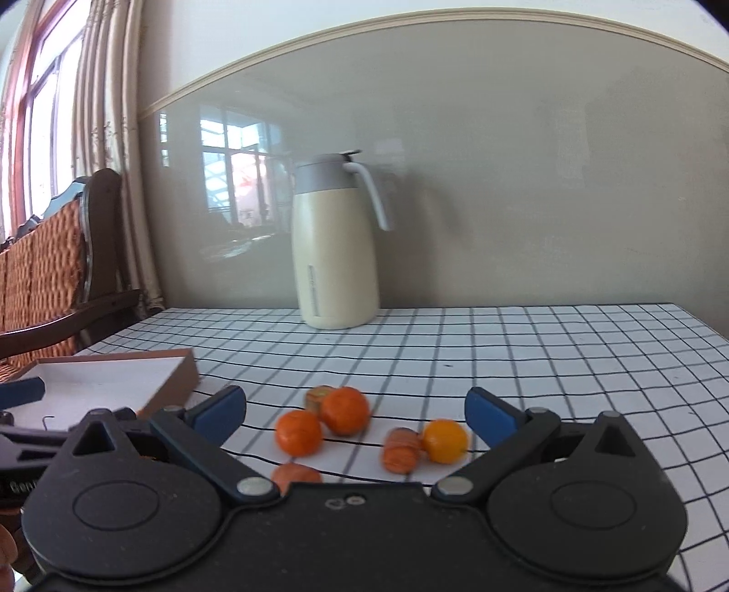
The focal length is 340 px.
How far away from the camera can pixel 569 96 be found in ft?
1.387

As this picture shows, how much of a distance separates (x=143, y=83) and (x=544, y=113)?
1015 mm

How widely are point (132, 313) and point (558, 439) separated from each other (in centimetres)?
93.6

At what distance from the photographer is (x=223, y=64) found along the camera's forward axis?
598 millimetres

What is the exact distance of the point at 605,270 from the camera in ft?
1.626

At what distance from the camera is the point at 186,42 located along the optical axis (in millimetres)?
604

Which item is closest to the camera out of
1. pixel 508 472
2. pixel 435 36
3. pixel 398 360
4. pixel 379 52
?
pixel 508 472

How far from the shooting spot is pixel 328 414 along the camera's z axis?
10.69 inches

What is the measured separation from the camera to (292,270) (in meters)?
0.681

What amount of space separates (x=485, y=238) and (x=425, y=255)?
11.2cm

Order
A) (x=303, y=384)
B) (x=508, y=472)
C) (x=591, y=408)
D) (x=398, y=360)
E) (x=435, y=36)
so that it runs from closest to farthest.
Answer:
(x=508, y=472)
(x=591, y=408)
(x=303, y=384)
(x=398, y=360)
(x=435, y=36)

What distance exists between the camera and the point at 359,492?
0.057 metres

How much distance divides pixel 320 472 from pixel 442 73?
622 mm

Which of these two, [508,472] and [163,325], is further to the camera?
[163,325]

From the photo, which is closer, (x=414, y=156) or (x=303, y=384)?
(x=303, y=384)

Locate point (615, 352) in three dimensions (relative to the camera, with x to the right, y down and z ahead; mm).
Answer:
(325, 52, 339)

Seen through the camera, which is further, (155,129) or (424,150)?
(155,129)

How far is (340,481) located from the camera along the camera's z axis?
9.02 inches

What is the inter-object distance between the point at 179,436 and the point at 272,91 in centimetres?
71.3

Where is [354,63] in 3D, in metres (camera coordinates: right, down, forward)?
(-0.007, -0.466, 0.519)

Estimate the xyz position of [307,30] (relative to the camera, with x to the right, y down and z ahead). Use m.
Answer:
(-0.106, -0.584, 0.522)

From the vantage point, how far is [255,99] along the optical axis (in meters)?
0.594

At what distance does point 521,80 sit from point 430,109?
0.179 metres
